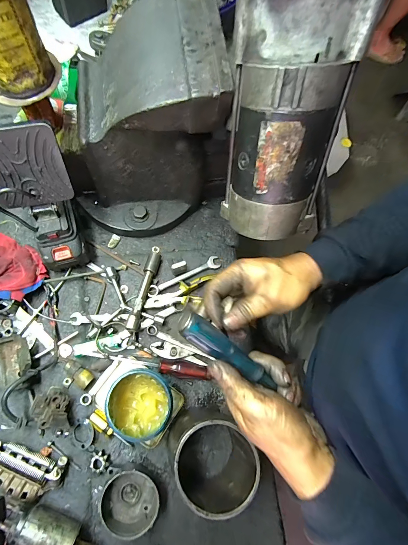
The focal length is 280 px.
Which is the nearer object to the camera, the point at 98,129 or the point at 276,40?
the point at 276,40

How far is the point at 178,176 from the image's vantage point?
0.478m

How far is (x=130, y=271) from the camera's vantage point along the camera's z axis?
0.513 metres

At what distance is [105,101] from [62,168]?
106 mm

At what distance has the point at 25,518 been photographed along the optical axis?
0.328 meters

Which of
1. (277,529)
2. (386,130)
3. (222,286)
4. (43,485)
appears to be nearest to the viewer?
(222,286)

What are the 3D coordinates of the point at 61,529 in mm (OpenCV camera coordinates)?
(-191, 346, 333)

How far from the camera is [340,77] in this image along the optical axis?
233 millimetres

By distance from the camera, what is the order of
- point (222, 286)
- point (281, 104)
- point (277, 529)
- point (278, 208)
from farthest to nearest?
1. point (277, 529)
2. point (222, 286)
3. point (278, 208)
4. point (281, 104)

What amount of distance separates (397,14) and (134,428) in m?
2.565

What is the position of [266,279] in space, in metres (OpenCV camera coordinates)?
(0.064, 0.010, 0.319)

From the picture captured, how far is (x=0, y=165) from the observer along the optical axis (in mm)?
339

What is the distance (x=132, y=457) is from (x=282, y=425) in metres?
0.290

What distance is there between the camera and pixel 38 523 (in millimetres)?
327

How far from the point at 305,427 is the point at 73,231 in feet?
1.339

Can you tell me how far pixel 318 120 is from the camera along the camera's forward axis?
0.245 meters

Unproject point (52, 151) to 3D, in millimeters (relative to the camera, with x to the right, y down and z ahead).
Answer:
(-199, -156, 353)

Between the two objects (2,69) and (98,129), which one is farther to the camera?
(98,129)

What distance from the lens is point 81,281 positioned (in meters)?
0.492

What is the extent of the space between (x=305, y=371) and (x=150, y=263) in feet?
1.139

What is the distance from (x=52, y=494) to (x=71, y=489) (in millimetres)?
27

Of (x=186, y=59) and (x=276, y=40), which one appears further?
(x=186, y=59)

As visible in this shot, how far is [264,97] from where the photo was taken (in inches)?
9.37
